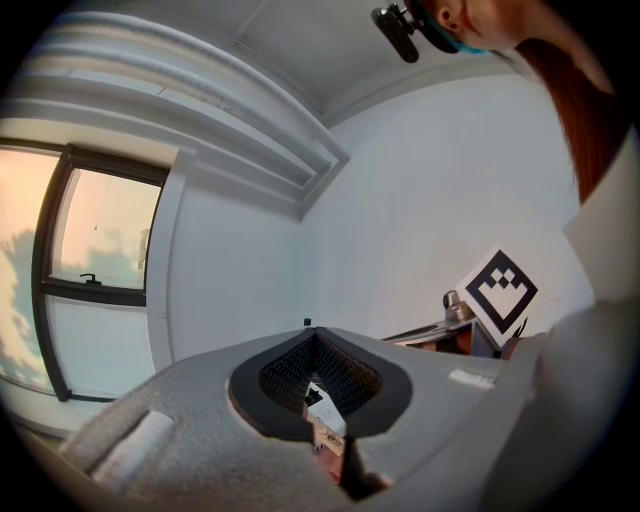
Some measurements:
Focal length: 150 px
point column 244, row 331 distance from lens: 91.6 cm.
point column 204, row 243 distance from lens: 78.4 cm.
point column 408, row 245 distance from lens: 75.9 cm.
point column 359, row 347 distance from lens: 7.7 cm.
